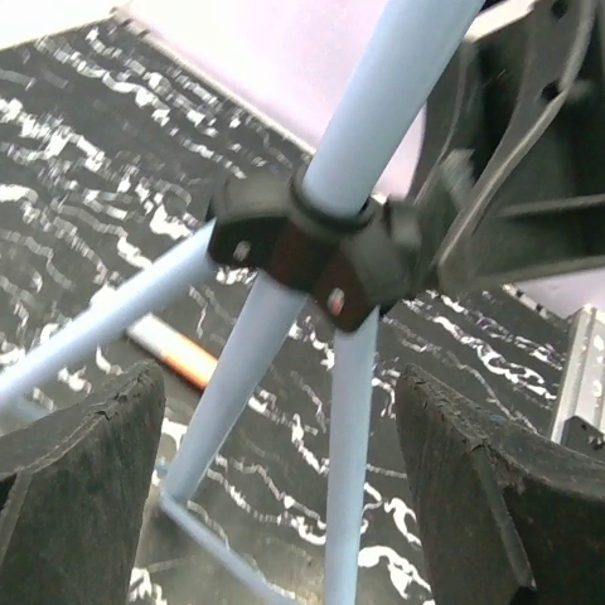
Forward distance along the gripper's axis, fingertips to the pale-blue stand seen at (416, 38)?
1.8 in.
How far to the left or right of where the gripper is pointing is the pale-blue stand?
Right: 1.3 in.
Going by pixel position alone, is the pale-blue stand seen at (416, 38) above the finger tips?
Yes.
